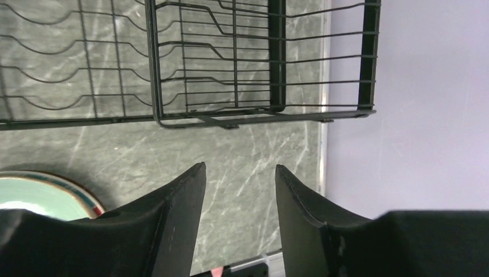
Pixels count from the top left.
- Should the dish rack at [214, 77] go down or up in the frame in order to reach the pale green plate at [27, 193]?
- down
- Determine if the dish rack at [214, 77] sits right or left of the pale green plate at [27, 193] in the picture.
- right
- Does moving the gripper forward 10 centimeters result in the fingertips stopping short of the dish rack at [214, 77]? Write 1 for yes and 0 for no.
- 1
